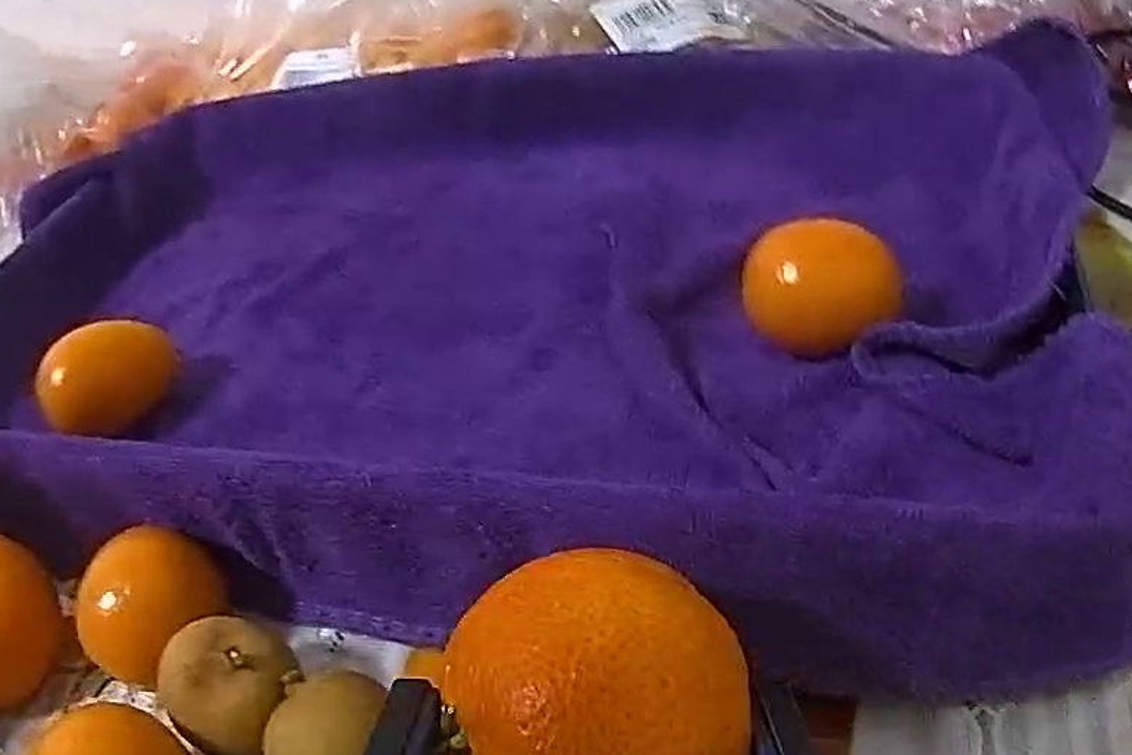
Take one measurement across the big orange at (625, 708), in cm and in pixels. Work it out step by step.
Real span ≈ 3.5 cm
Edges: (469, 753), (748, 673)
Span in the image = √((748 - 469)² + (753 - 673)²) = 290 px
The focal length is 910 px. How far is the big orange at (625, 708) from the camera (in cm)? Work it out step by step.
Distance = focal length × real span / span in the image = 910 × 3.5 / 290 = 11.0 cm
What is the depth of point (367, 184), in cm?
31.8
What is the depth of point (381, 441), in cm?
20.9
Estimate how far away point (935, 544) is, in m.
0.124
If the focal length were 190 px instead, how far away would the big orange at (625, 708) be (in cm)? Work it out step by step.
Distance = focal length × real span / span in the image = 190 × 3.5 / 290 = 2.3 cm
